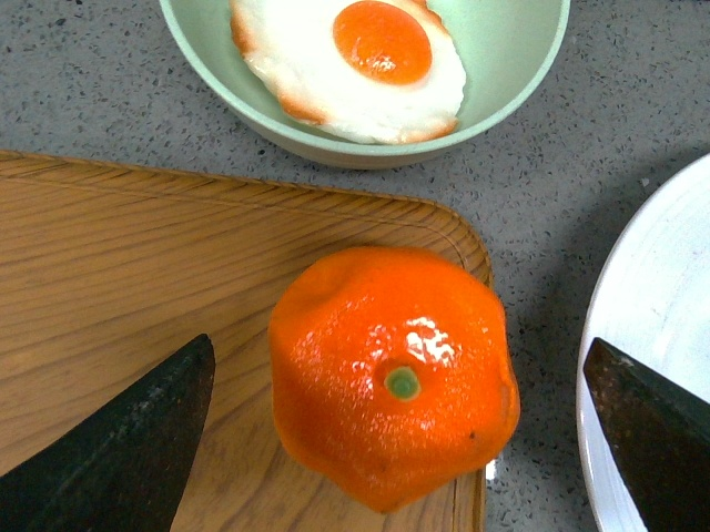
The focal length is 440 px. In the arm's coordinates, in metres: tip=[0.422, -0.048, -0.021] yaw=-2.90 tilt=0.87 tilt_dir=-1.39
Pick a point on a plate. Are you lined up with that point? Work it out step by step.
Plate: pixel (649, 307)
Going straight down, the gripper lands at: (397, 353)
Offset right in the picture: about 0.099 m
Offset up in the picture: about 0.026 m
Picture right, in the arm's axes = (cos(yaw), sin(yaw)) = (cos(-2.90), sin(-2.90)) = (-0.971, -0.239)
Picture up, in the arm's axes = (-sin(yaw), cos(yaw)) = (0.239, -0.971)
Move = offset right * picture right + offset up * picture up = 0.099 * (-0.971, -0.239) + 0.026 * (0.239, -0.971) = (-0.090, -0.049) m
Goal = tip + move = (0.422, -0.048) + (-0.090, -0.049) = (0.332, -0.097) m
Length of the move = sqrt((-0.090)^2 + (-0.049)^2) = 0.102 m
Lined up (within 0.02 m)? 0.102 >= 0.02, so no
